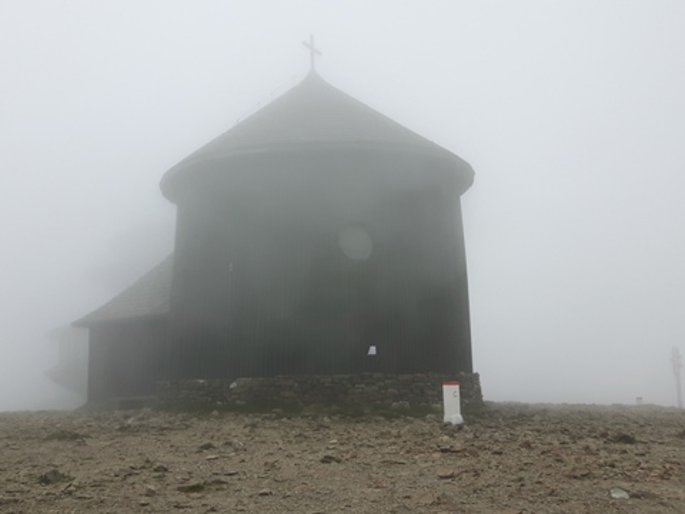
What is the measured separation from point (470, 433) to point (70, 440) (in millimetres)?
6042

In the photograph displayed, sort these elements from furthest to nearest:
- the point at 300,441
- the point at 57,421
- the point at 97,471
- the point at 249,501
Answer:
the point at 57,421 > the point at 300,441 > the point at 97,471 > the point at 249,501

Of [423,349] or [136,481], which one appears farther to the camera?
[423,349]

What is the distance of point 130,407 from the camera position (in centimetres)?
2074

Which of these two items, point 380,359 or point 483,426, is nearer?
point 483,426

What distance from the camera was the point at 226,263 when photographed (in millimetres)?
16027

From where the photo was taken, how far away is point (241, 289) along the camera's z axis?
15.7m

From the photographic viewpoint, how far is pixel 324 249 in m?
15.5

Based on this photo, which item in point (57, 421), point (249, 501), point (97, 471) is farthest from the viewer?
point (57, 421)

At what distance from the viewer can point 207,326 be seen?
15989mm

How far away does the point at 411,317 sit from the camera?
15641 mm

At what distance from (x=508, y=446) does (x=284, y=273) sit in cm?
666

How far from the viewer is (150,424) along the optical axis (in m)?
13.2

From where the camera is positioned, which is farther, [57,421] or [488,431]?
[57,421]

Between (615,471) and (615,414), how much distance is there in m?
9.29

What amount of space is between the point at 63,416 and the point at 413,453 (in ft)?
33.4

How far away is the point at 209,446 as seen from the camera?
10.3m

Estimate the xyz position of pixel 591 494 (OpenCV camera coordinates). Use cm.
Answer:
(240, 230, 732)

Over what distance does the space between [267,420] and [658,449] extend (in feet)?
21.9

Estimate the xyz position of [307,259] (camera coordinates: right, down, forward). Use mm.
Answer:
(-716, 47, 15413)

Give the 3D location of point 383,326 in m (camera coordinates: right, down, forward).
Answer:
(0.82, 1.41, 15.31)

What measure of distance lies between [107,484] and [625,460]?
19.6ft

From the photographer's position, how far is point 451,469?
843 centimetres
